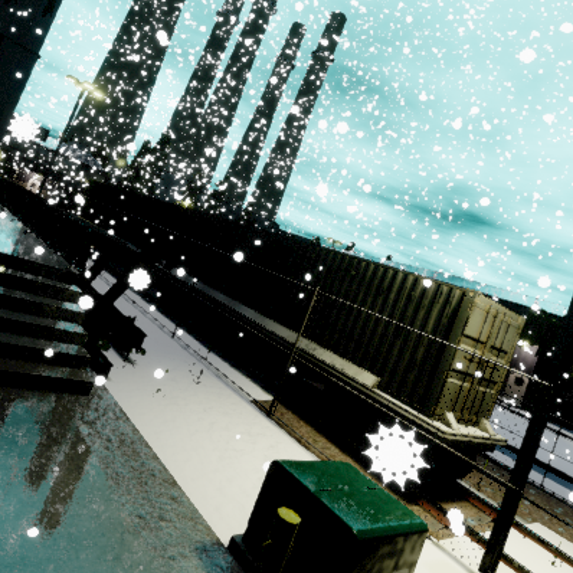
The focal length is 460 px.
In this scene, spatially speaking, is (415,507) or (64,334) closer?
(64,334)

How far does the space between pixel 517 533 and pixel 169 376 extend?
783 cm

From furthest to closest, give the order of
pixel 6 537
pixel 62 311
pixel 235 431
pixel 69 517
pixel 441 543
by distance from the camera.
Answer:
pixel 235 431
pixel 62 311
pixel 441 543
pixel 69 517
pixel 6 537

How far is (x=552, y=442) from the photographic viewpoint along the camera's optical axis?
28069 millimetres

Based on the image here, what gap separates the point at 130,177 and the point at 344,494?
78.8 metres

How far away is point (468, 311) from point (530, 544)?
4493mm

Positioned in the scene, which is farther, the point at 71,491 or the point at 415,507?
the point at 415,507

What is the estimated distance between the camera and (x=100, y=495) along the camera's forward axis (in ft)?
17.9

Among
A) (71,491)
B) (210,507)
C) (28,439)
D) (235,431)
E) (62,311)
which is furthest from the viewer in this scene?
(235,431)

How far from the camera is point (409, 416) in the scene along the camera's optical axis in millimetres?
9432

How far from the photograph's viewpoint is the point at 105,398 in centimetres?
811

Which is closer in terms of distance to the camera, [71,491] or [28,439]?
[71,491]

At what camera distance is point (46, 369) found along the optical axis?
755 cm

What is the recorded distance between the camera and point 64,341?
833 centimetres

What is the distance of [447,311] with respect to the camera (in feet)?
31.6

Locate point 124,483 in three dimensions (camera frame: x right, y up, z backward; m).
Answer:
(-2.00, -2.37, -5.90)

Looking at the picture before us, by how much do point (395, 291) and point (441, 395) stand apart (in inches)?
95.7

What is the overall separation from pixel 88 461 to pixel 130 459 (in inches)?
24.7

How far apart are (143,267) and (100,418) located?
2.96 m

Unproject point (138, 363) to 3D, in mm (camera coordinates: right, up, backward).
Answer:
(-3469, -1729, -10927)

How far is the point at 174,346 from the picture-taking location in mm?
13911

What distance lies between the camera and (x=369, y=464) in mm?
10156

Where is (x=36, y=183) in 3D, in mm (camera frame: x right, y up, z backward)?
(-38336, 16024, -67774)
